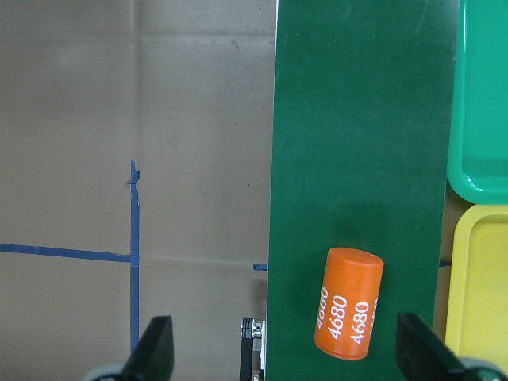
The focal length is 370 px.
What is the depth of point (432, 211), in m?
0.31
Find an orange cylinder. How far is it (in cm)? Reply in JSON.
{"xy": [350, 291], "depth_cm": 29.2}
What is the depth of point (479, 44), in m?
0.36
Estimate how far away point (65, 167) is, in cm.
42.1
